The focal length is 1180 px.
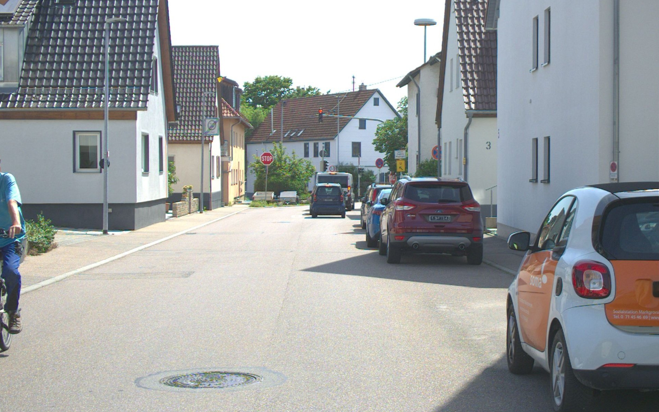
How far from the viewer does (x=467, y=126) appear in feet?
133

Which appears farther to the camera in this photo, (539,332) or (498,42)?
(498,42)

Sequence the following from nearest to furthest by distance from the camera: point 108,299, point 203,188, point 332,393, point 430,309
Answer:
point 332,393
point 430,309
point 108,299
point 203,188

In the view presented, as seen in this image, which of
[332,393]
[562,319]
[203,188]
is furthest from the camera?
[203,188]

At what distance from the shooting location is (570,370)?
7.52m

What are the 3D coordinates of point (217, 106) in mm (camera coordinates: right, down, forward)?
(-6382, -5624, 67531)

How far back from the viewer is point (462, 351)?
10.8 metres

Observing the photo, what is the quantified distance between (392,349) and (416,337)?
0.95 meters

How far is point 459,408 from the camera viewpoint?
809 centimetres

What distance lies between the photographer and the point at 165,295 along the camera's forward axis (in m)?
16.2

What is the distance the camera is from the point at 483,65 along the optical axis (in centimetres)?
3813

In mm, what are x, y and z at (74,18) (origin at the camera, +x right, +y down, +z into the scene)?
(-8683, -6339, 40097)

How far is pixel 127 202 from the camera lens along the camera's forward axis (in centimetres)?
3820

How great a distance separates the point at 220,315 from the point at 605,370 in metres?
7.07

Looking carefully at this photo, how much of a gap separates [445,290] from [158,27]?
24.9 m

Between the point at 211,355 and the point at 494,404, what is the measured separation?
9.96 feet

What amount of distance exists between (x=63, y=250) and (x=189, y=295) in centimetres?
981

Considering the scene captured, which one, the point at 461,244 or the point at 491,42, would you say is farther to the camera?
the point at 491,42

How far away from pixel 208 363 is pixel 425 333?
298cm

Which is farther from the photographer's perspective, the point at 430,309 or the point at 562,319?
the point at 430,309

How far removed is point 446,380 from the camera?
30.3 feet

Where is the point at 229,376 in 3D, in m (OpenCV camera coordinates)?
(-0.79, 1.33, 9.29)

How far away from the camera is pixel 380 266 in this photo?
21.8 metres
